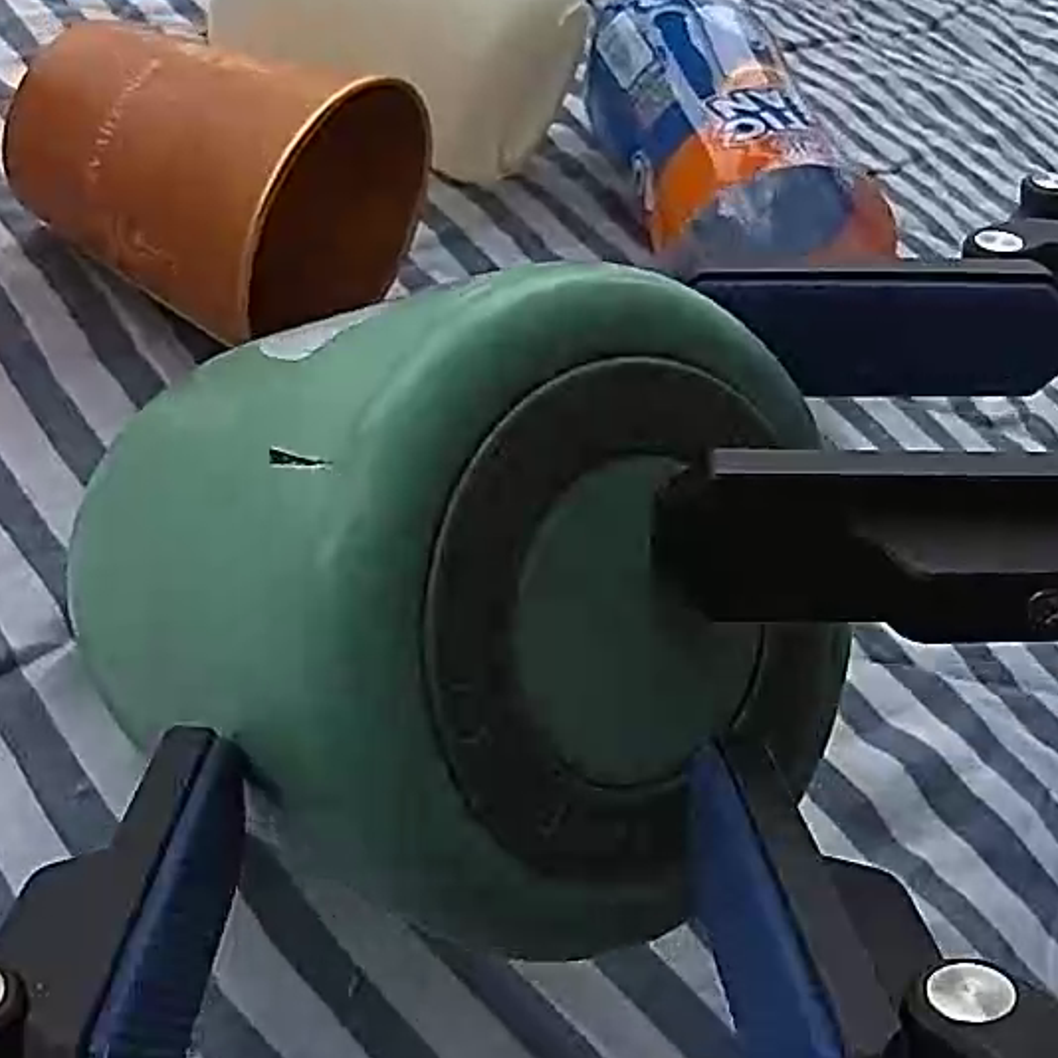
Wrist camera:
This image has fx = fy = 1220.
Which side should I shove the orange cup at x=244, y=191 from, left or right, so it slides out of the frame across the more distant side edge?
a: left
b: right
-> a
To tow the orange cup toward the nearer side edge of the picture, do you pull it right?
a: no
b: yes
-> a
